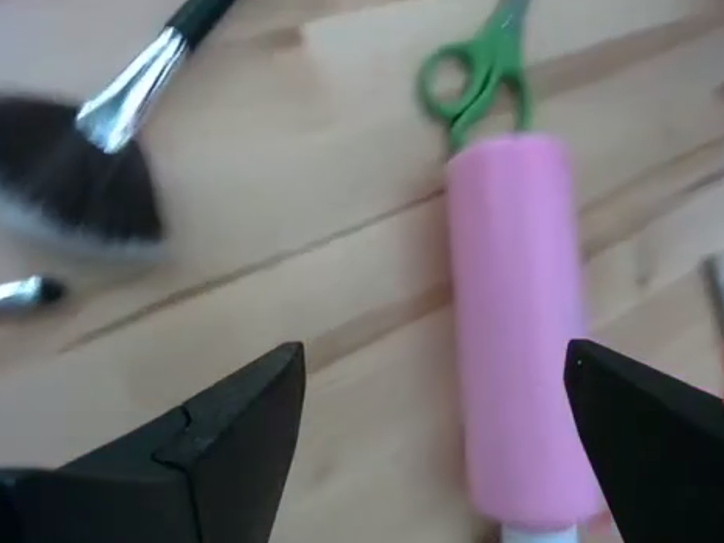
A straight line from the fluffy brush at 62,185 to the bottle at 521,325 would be 6.2 inches long.
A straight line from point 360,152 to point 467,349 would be 3.6 inches long.
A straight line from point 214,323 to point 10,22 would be 4.8 inches long.
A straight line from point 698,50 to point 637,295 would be 6.2 inches long.
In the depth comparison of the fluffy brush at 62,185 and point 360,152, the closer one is the fluffy brush at 62,185.
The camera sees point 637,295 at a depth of 9.6 inches.
